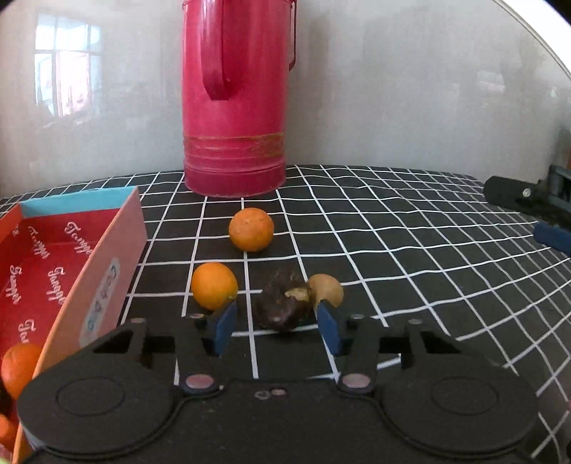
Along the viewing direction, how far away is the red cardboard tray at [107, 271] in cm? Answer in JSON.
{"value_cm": 14.9}
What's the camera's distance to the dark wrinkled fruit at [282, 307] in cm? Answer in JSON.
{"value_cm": 15.6}
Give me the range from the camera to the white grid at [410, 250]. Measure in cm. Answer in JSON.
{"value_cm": 25.0}
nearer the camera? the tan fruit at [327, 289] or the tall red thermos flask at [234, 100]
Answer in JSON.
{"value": "tan fruit"}
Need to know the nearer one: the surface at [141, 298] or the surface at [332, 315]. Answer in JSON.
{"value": "surface at [332, 315]"}
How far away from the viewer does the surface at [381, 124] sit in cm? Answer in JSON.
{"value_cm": 44.9}
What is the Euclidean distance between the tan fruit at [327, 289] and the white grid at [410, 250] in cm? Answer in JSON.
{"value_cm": 13.3}
